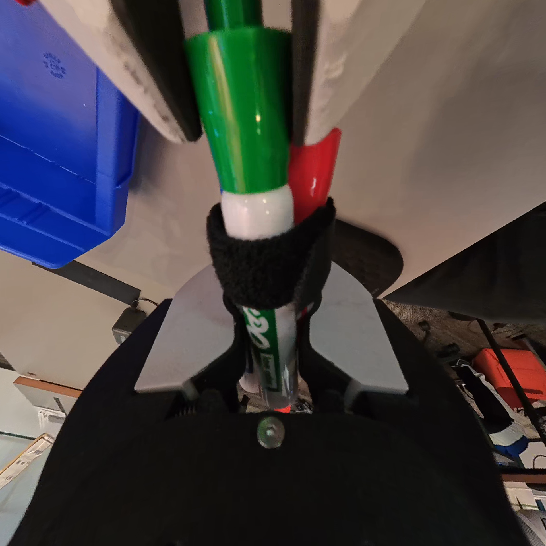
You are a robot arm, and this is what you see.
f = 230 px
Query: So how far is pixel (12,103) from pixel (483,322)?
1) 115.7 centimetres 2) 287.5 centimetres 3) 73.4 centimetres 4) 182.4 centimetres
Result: 4
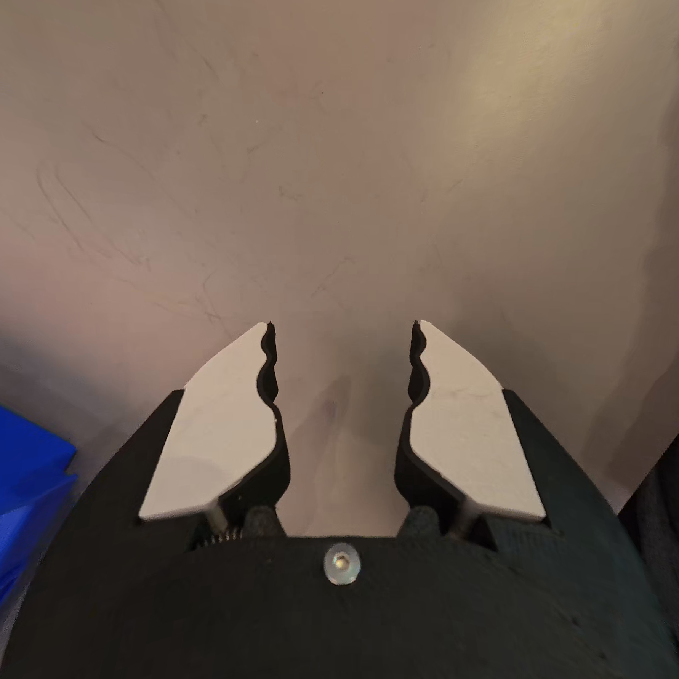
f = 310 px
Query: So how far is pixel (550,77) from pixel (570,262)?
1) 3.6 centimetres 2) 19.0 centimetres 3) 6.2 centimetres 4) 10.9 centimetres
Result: 4
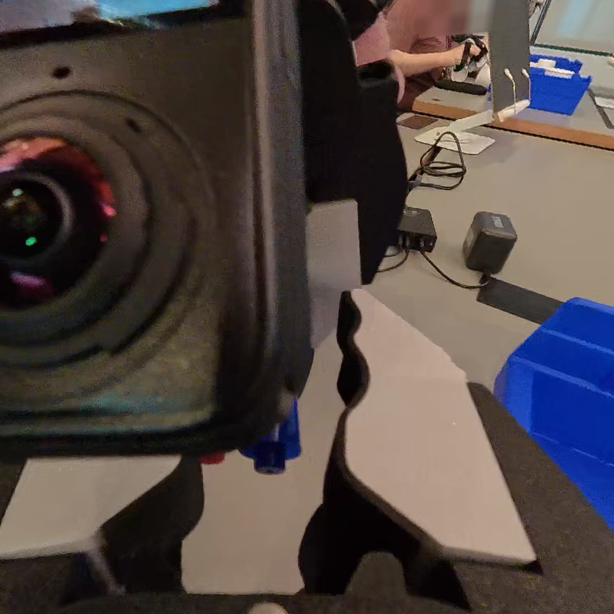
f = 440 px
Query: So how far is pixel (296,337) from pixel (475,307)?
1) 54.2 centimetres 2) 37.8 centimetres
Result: 1
